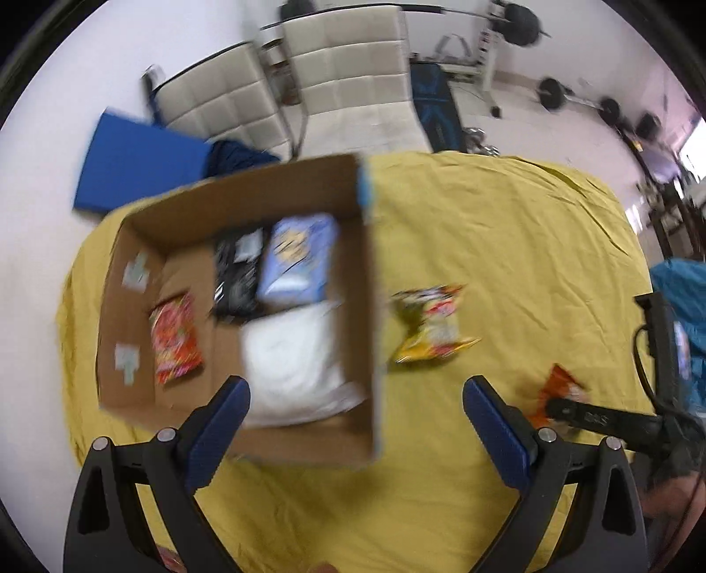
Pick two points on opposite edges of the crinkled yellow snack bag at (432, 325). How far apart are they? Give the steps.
Real size: about 7.5 cm
Endpoints: (427, 288), (437, 358)
Size in pixels = sqrt((437 - 427)^2 + (358 - 288)^2) = 71 px
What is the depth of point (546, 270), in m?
0.29
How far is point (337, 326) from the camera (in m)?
0.29
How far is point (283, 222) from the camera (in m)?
0.30
